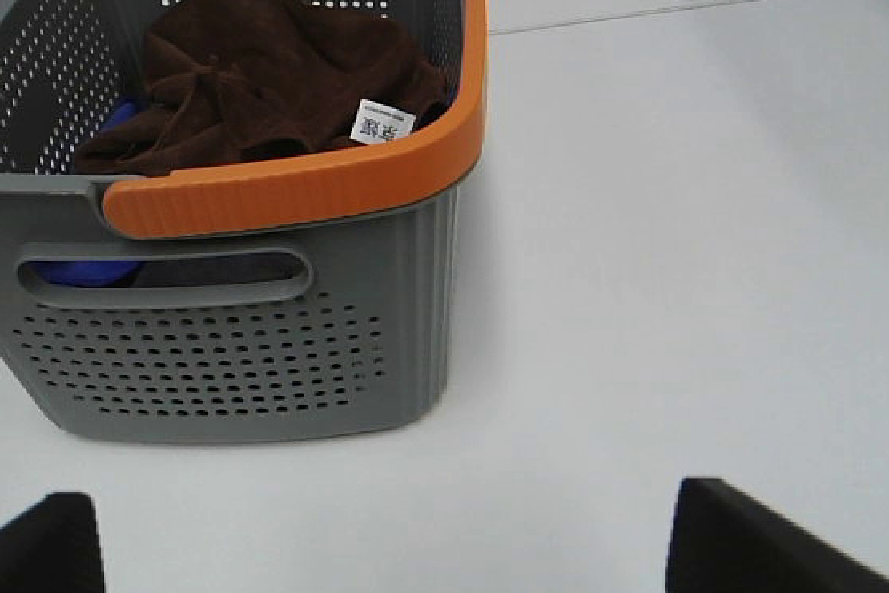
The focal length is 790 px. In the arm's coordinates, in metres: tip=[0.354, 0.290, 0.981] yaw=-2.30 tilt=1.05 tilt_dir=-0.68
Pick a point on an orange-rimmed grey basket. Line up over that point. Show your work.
Orange-rimmed grey basket: at (330, 348)
Going straight down, the gripper lands: below the image
Error right in the image ≈ -0.034 m
Error up in the image ≈ 0.176 m
Image right, in the arm's axes = (cos(yaw), sin(yaw)) = (cos(-2.30), sin(-2.30)) = (-0.666, -0.746)
Image up, in the arm's axes = (-sin(yaw), cos(yaw)) = (0.746, -0.666)
Move = error right · image right + error up · image up = -0.034 · (-0.666, -0.746) + 0.176 · (0.746, -0.666) = (0.154, -0.092) m
Goal = tip + move = (0.354, 0.290) + (0.154, -0.092) = (0.508, 0.198) m
Distance to move = √(0.154² + (-0.092)²) = 0.179 m
Lined up before moving (within 0.02 m)? 0.179 ≥ 0.02, so no
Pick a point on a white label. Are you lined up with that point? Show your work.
White label: at (380, 124)
Going straight down, the gripper lands: below the image
Error right in the image ≈ -0.009 m
Error up in the image ≈ 0.351 m
Image right, in the arm's axes = (cos(yaw), sin(yaw)) = (cos(-2.30), sin(-2.30)) = (-0.666, -0.746)
Image up, in the arm's axes = (-sin(yaw), cos(yaw)) = (0.746, -0.666)
Move = error right · image right + error up · image up = -0.009 · (-0.666, -0.746) + 0.351 · (0.746, -0.666) = (0.268, -0.227) m
Goal = tip + move = (0.354, 0.290) + (0.268, -0.227) = (0.622, 0.063) m
Distance to move = √(0.268² + (-0.227)²) = 0.351 m
Lined up (within 0.02 m)? 0.351 ≥ 0.02, so no
